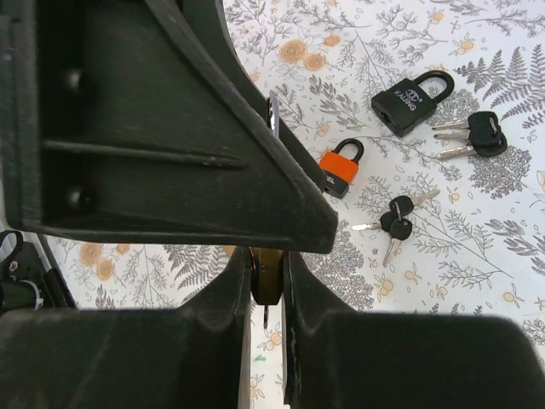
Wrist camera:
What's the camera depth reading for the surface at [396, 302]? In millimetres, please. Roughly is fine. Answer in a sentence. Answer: The depth is 338mm.
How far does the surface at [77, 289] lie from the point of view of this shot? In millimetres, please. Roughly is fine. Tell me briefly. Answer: 462mm or so.
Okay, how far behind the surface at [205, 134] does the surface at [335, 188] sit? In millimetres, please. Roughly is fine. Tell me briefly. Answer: By about 279mm.
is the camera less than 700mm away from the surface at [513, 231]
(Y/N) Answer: Y
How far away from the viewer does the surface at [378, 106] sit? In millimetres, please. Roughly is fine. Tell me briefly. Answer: 384mm or so.
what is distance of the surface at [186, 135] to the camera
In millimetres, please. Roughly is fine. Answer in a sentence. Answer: That's 91mm.
